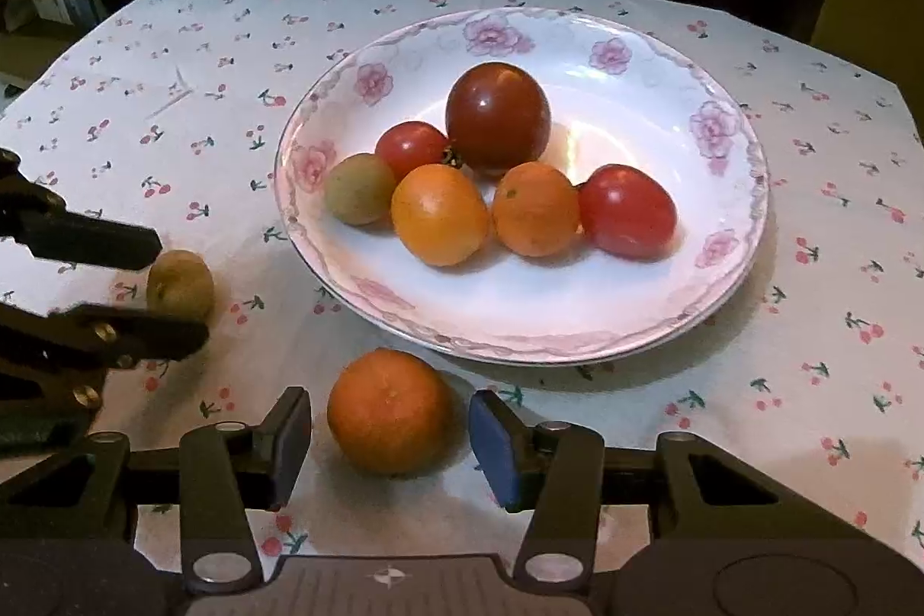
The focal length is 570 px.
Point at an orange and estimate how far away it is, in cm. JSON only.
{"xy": [389, 410], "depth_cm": 14.3}
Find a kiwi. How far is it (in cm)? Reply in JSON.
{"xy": [359, 189], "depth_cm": 19.2}
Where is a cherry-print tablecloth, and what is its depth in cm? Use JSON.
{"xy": [846, 338], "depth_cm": 16.1}
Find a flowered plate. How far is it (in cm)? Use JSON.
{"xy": [730, 125], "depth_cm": 18.9}
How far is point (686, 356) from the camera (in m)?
0.17
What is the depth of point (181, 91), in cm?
29.8
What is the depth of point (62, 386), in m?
0.12
